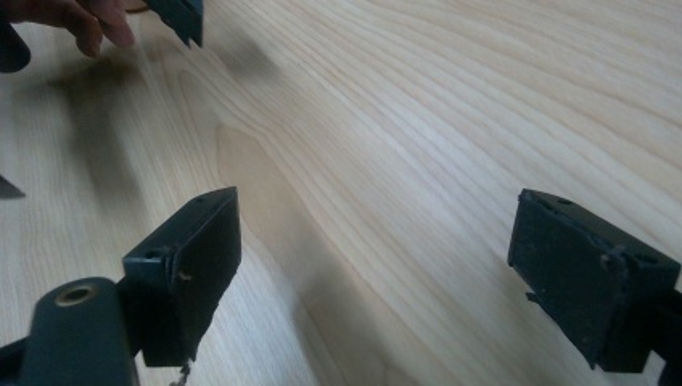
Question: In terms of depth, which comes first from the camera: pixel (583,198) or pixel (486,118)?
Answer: Pixel (583,198).

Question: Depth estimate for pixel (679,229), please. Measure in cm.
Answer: About 10.2 cm.

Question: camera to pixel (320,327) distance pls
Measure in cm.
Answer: About 11.0 cm.

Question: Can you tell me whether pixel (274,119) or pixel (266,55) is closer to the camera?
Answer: Pixel (274,119).

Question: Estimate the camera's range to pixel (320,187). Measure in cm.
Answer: About 13.8 cm.

